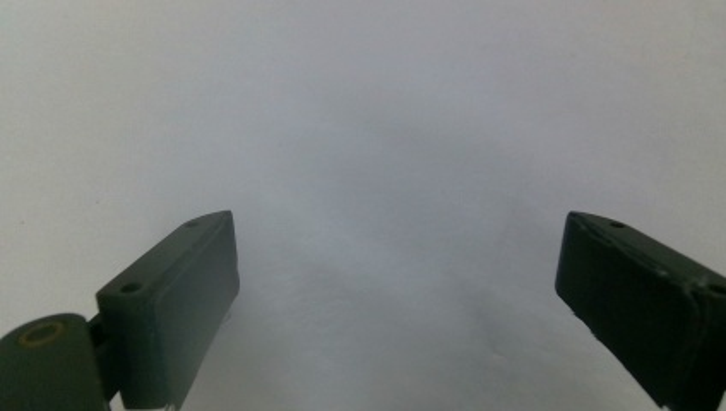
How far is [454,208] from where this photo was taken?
141 mm

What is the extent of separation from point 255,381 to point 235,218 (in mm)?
54

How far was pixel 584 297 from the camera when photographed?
0.08 m

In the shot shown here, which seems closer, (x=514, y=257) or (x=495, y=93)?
(x=514, y=257)

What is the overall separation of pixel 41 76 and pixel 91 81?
2.0cm

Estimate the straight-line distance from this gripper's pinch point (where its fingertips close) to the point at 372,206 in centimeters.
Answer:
2.8

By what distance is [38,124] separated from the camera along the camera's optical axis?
0.468 feet

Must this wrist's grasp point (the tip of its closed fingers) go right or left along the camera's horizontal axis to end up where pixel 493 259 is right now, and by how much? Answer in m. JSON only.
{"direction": "right", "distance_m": 0.038}

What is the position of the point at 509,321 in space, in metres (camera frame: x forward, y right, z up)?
(0.123, 0.049, -0.039)

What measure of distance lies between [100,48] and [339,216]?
13.3 centimetres

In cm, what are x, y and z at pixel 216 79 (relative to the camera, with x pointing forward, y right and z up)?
(16.0, -6.3, 5.4)

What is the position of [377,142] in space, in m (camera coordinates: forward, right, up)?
(0.152, 0.006, 0.025)

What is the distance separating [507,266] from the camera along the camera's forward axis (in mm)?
132

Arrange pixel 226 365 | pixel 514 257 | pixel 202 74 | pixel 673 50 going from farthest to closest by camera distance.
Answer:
pixel 673 50
pixel 202 74
pixel 514 257
pixel 226 365

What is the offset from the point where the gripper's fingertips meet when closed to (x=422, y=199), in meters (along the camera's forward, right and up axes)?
(0.030, 0.014, 0.009)

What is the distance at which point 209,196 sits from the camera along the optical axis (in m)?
0.14

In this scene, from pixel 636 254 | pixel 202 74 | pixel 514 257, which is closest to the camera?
pixel 636 254

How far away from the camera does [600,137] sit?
16.4 centimetres

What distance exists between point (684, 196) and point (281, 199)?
16.3 cm

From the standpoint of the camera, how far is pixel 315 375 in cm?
11.1

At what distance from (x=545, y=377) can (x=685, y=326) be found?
6.4 centimetres

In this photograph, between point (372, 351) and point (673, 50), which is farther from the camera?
point (673, 50)

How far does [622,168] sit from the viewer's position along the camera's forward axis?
0.16 m

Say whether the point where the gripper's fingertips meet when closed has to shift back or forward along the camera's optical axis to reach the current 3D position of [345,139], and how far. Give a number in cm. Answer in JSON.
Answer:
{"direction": "forward", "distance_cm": 3.9}

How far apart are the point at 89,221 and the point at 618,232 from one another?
0.16 m

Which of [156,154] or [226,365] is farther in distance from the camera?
[156,154]

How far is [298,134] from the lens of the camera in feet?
0.49
